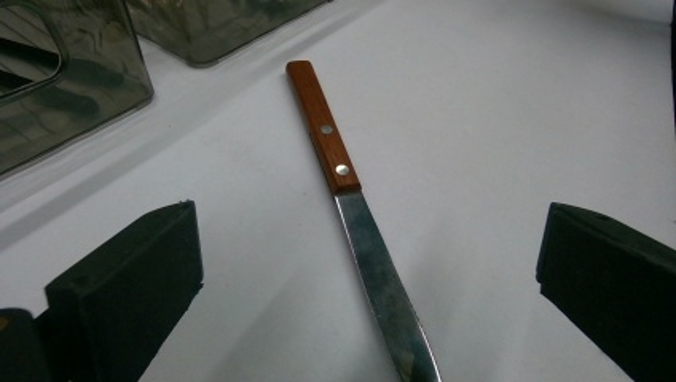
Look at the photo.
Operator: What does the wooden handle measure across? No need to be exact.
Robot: 14 mm
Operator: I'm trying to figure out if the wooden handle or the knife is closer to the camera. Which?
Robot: The knife
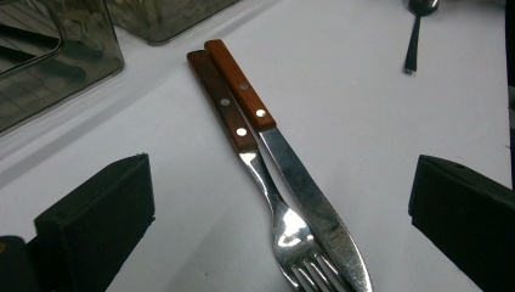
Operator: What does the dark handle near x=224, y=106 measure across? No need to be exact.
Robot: 14 mm
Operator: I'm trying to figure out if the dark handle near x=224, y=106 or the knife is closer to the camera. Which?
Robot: The knife
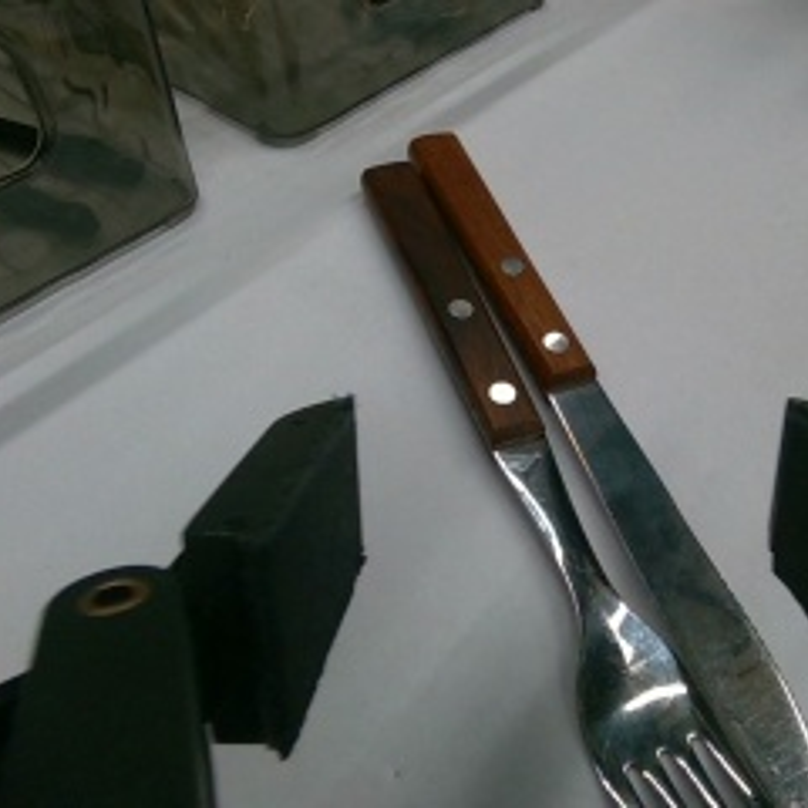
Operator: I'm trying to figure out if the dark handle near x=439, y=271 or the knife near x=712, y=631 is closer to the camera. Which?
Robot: The knife
